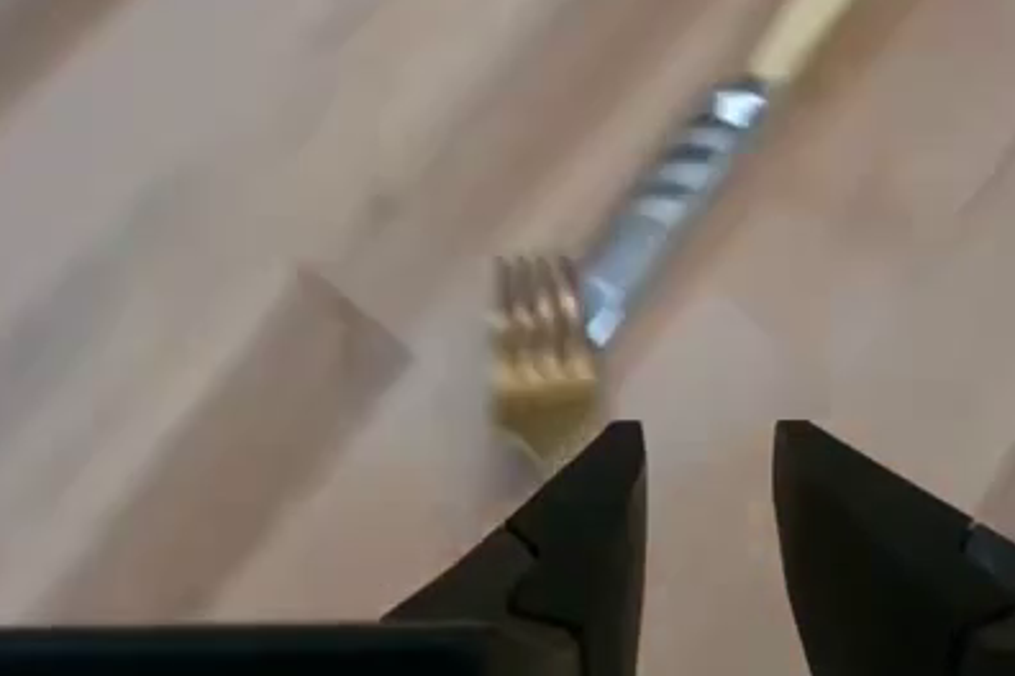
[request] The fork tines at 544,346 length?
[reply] 5.0cm.
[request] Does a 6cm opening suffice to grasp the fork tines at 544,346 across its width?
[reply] Yes.
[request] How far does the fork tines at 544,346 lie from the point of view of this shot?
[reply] 20.6cm.
